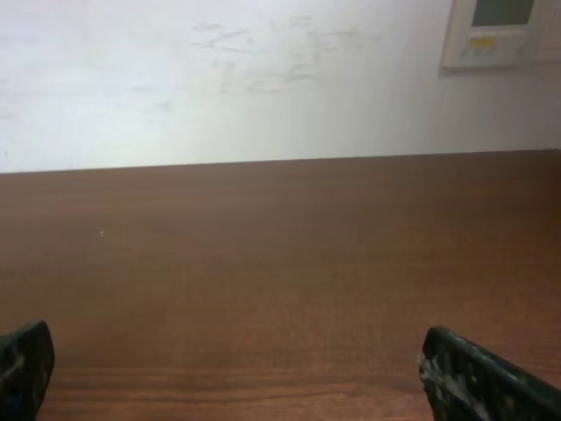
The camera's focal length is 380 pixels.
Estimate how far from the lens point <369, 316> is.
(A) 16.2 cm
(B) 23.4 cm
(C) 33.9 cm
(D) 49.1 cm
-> C
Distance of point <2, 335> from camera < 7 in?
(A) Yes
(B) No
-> B
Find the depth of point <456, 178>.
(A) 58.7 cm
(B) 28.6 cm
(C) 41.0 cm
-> A
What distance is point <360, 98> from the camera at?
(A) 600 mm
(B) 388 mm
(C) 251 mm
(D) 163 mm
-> A
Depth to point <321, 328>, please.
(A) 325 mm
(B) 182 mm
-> A
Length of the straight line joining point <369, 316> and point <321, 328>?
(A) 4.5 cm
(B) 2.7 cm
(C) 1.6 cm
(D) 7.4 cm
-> A
